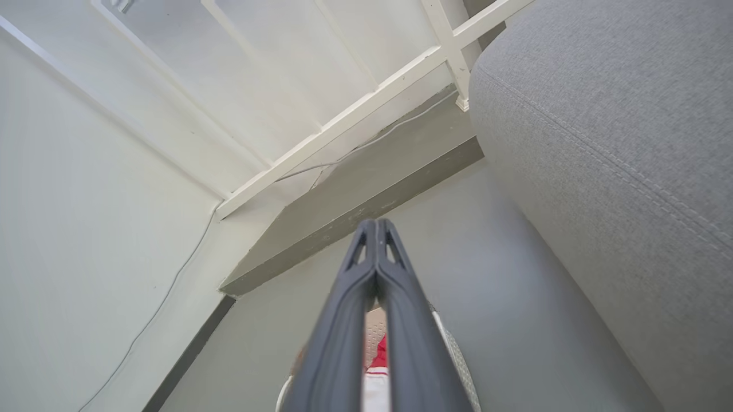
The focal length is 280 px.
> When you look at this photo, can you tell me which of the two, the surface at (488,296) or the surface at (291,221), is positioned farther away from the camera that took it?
the surface at (291,221)
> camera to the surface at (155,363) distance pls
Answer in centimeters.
86.2 cm
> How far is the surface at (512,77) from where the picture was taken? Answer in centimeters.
31.7 cm
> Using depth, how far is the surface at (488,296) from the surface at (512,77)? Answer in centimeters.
36.3 cm
